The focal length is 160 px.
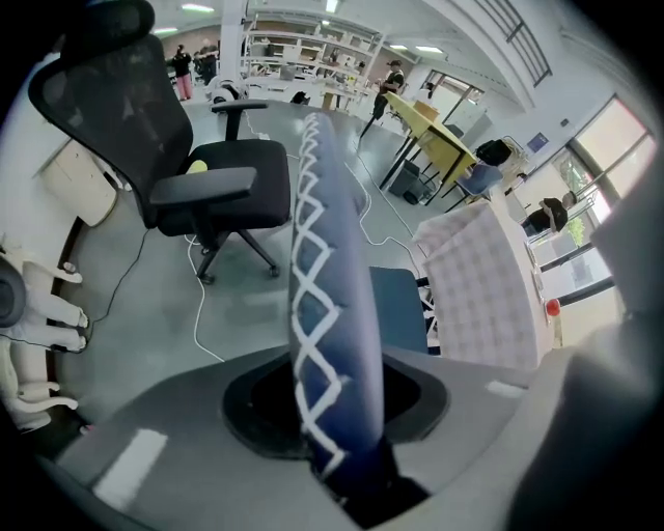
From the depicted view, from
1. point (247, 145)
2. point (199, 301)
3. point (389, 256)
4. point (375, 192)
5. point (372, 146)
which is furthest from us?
point (372, 146)

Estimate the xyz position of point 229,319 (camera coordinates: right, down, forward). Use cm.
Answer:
(-50.9, 28.3, 67.7)

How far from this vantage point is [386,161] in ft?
5.827

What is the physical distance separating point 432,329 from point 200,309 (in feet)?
4.894

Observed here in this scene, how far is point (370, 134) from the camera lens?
2.077 metres

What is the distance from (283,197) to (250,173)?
0.251m

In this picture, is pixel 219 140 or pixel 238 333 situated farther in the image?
pixel 219 140

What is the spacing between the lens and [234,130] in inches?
20.61

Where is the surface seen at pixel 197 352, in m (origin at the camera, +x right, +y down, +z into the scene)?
(-0.660, 0.437, 0.567)

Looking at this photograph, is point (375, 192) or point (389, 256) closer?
point (389, 256)

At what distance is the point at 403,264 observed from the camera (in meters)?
1.149

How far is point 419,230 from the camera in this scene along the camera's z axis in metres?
0.650

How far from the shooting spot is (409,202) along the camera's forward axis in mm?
1507

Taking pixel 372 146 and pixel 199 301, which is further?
pixel 372 146

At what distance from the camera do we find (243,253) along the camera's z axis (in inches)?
32.27

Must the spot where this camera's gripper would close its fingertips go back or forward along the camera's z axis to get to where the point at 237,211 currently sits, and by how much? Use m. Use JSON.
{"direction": "forward", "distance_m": 0.306}

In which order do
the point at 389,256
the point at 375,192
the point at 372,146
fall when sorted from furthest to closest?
the point at 372,146
the point at 375,192
the point at 389,256

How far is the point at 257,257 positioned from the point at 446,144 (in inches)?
82.98

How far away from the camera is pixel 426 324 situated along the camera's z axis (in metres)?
0.998

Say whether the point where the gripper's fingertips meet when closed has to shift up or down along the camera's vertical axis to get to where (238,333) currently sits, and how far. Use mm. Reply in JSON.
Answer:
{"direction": "down", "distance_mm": 292}

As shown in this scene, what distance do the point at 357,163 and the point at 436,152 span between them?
0.943 metres

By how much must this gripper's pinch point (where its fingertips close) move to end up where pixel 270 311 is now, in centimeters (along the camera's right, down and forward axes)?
(-32.2, 19.3, 64.1)

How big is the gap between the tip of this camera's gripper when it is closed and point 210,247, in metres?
0.550

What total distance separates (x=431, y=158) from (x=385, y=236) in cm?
129.7

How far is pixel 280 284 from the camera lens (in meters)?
0.818

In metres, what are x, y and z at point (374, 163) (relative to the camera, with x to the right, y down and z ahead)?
(0.502, -1.195, 1.645)

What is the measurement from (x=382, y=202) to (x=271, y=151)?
1.071 meters
